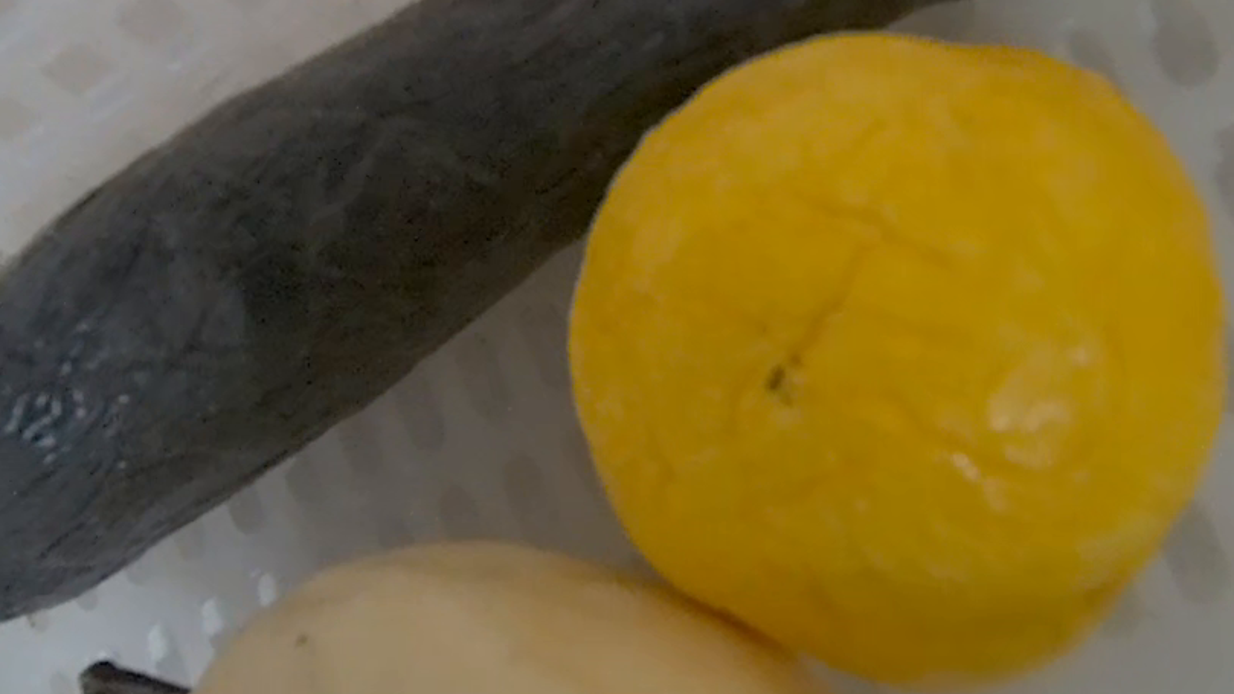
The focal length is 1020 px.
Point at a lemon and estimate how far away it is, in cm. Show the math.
Position in the image: (896, 340)
Edges: (572, 321), (1222, 397)
Span in the image = sqrt((1222 - 572)^2 + (397 - 321)^2) = 654 px
Actual span: about 4.8 cm
Depth = focal length * actual span / span in the image = 1020 * 4.8 / 654 = 7.5 cm
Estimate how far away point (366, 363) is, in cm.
10.9
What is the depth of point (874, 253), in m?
0.071
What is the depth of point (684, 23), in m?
0.095
